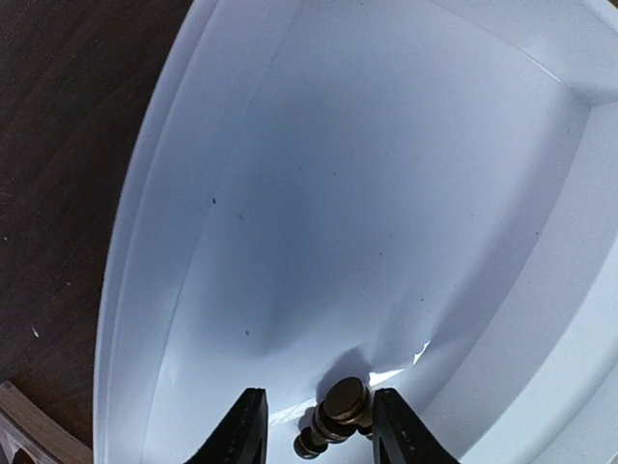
Query: Could you estimate how far the spot at pixel x=129, y=42 is from the camera?
Result: 93 mm
Query: What's the depth of the spot at pixel x=187, y=121 in this frame?
Result: 70 mm
Query: I'd like to know how much farther the spot at pixel x=85, y=169 is than the spot at pixel x=227, y=451 from where the camera is.
Result: 45 mm
